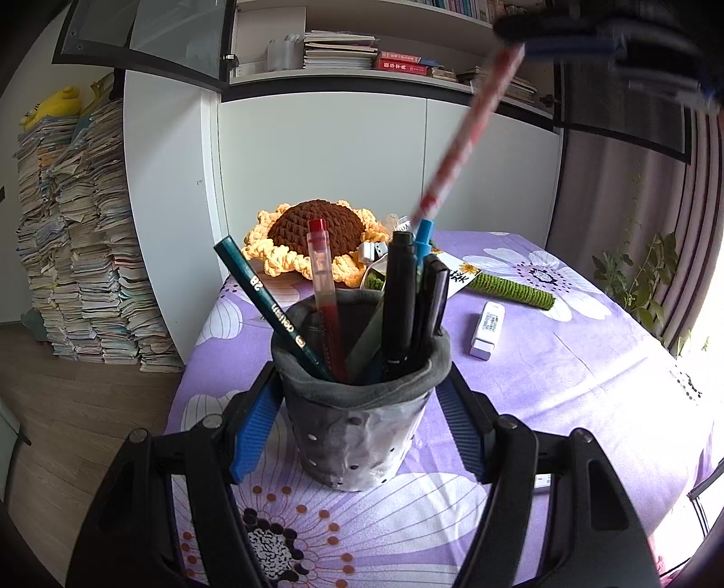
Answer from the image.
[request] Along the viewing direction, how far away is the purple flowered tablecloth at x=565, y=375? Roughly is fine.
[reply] 20 cm
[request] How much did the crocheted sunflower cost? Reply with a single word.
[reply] Unknown
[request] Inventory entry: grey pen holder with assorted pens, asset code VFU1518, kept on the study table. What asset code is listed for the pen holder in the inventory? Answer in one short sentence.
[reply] The pen holder's asset code is VFU1518.
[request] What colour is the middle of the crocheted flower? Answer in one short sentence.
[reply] The middle of the crocheted flower is brown.
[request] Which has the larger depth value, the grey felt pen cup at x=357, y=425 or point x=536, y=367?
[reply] point x=536, y=367
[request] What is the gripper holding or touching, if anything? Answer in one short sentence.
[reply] The gripper's jaws are at either side of a grey pen cup.
